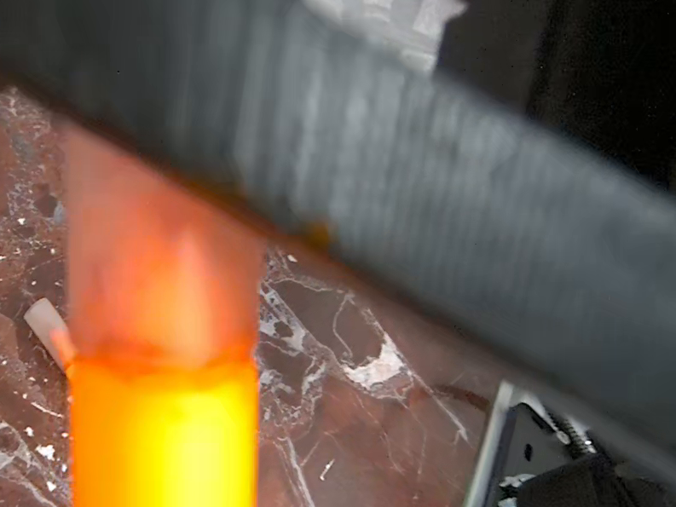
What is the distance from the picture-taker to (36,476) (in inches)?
8.85

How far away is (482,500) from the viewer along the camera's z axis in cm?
40.7

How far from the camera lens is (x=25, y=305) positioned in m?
0.269

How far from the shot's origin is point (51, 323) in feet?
0.859

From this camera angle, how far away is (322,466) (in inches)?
13.31

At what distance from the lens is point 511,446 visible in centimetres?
44.6

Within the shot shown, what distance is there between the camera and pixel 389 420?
1.301ft

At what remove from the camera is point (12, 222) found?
11.52 inches
